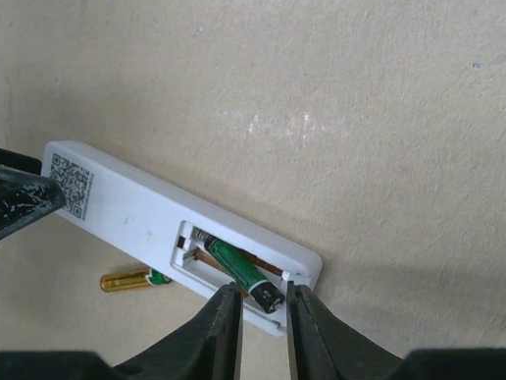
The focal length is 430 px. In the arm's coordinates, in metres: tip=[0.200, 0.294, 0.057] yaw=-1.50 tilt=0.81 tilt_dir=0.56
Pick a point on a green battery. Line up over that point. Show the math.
Green battery: pixel (240, 269)
Spot straight below the gripper: (291, 275)
Error right in the picture: about -0.021 m
Error up in the picture: about 0.001 m
Picture right, in the arm's axes = (cos(yaw), sin(yaw)) = (cos(-1.50), sin(-1.50)) = (0.071, -0.997)
Picture up, in the arm's axes = (-sin(yaw), cos(yaw)) = (0.997, 0.071)
Move = error right * picture right + error up * picture up = -0.021 * (0.071, -0.997) + 0.001 * (0.997, 0.071) = (0.000, 0.021) m
New position = tip + move = (0.200, 0.294) + (0.000, 0.021) = (0.200, 0.315) m
Length of the move = sqrt(0.000^2 + 0.021^2) = 0.021 m
Lined up before the move (within 0.02 m)? 0.021 >= 0.02, so no
